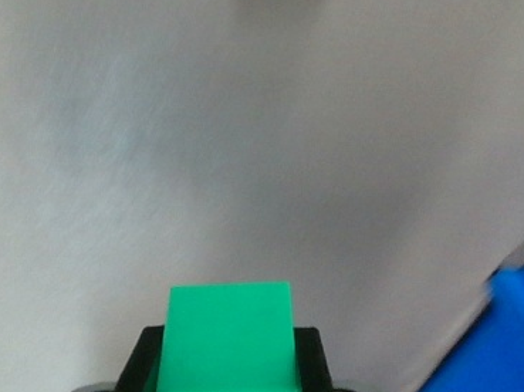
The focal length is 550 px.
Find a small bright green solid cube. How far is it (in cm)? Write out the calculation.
Location: (227, 385)
Edges: (160, 377), (296, 371)
Size in the image = √((296 − 160)² + (377 − 371)²) = 136 px
Real size ≈ 3.4 cm
Depth = focal length × real size / size in the image = 550 × 3.4 / 136 = 13.8 cm
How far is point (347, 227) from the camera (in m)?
0.326
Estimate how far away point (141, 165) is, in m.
0.281
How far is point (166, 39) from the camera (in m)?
0.244
